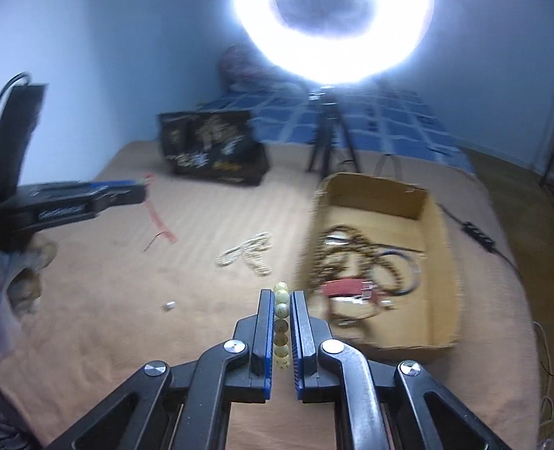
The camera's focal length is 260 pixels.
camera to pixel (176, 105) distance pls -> about 855 millimeters
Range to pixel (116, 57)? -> about 518 millimeters
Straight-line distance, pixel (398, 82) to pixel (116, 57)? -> about 1498 millimeters
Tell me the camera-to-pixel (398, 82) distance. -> about 1280 millimeters
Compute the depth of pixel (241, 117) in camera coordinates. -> about 408 millimeters
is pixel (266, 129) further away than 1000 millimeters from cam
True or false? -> false
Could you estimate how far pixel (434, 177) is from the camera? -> about 490 millimeters
